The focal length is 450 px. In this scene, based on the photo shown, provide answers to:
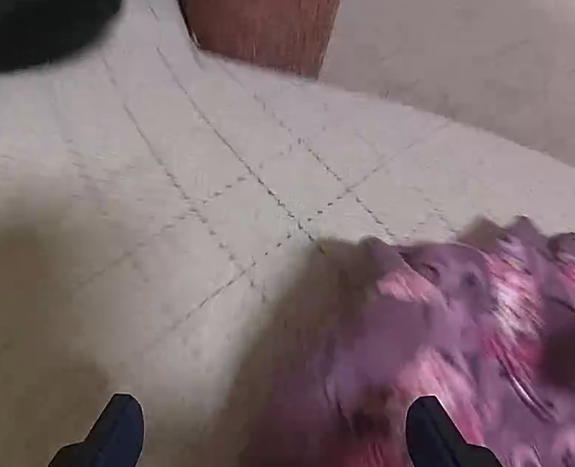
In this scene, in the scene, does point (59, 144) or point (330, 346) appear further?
point (59, 144)

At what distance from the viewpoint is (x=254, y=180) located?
197 millimetres

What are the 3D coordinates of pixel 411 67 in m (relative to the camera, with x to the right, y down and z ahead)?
(0.073, -0.099, 0.248)

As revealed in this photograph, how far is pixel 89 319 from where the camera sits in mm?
144

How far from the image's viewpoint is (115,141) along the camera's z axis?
18.9 cm

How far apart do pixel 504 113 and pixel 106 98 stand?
0.770 feet

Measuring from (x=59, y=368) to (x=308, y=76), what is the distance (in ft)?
0.665

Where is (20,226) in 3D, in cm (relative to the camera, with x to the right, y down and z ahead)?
(-10.3, -0.5, 15.5)

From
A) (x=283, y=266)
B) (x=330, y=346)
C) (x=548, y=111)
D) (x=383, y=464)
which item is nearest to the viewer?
(x=383, y=464)

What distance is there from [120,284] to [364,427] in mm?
97

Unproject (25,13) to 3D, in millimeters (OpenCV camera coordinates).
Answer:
(-118, -104, 164)

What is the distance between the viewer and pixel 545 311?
6.40 inches

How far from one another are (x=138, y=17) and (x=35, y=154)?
121mm

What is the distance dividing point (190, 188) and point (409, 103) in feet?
0.496

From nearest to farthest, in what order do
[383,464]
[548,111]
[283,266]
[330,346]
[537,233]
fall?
[383,464] < [330,346] < [283,266] < [537,233] < [548,111]

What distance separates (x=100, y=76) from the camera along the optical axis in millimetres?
208

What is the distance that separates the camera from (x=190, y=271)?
0.164 metres

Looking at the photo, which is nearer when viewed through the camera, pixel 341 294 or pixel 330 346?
pixel 330 346

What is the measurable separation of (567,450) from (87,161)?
0.776 ft

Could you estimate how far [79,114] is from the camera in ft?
0.628

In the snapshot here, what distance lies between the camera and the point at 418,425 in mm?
97

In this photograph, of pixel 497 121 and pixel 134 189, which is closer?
pixel 134 189

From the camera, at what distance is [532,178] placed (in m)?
0.262
